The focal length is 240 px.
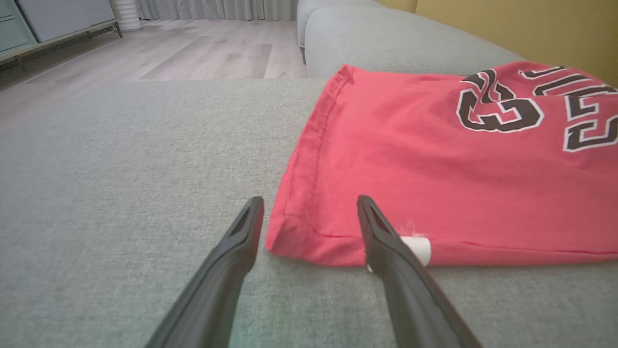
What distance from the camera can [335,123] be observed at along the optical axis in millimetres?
208

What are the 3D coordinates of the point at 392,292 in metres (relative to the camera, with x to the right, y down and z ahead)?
(0.026, 0.033, 0.074)

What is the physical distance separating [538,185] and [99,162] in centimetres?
31.0

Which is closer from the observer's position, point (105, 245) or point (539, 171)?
point (105, 245)

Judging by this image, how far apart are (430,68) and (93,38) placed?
308.1 centimetres

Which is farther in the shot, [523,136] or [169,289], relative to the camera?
[523,136]

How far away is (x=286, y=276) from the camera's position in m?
0.115

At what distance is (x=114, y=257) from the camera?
120 mm

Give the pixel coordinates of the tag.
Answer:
[417, 246]

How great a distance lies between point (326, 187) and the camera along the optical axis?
15.2 centimetres

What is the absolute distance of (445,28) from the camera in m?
0.759

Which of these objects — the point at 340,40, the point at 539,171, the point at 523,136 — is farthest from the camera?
the point at 340,40

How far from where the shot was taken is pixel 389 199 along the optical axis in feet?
0.480

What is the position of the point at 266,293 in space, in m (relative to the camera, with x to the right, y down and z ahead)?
(-0.020, 0.050, 0.109)

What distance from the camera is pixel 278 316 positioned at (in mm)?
103

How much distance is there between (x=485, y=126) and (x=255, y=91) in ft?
0.763

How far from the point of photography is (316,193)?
0.482 ft

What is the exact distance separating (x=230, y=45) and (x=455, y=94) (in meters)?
2.215
